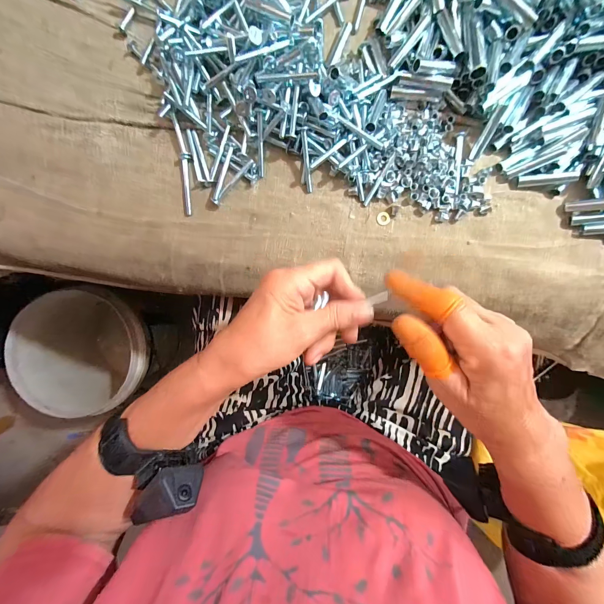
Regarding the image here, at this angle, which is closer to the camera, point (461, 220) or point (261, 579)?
point (261, 579)

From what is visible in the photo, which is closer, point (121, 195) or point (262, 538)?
point (262, 538)

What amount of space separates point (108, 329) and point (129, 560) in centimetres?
72.3

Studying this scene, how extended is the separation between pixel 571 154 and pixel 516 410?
24.0cm

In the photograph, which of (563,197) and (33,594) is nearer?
(33,594)

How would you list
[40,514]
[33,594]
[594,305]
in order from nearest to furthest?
1. [33,594]
2. [40,514]
3. [594,305]

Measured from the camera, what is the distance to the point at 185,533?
23.4cm

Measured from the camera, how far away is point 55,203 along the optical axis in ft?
0.984

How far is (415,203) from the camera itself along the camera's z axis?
0.920ft

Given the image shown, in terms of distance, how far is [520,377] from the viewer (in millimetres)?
188

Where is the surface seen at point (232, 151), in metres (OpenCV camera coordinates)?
(-0.067, -0.146, 0.278)

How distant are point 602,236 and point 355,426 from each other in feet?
1.063

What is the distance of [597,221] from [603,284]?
0.059 metres

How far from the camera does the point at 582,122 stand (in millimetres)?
255

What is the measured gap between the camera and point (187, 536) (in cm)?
23.1

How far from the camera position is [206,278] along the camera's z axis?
30.2 cm

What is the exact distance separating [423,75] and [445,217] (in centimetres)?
12.9

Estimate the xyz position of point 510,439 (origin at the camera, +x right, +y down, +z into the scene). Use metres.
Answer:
(0.145, 0.096, 0.199)

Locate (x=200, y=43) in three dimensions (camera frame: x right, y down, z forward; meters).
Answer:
(-0.093, -0.237, 0.263)

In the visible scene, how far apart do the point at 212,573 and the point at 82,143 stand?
0.399 m

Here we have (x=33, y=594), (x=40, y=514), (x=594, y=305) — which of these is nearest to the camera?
(x=33, y=594)

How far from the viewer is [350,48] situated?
276 mm

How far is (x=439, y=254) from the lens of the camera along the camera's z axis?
277 millimetres
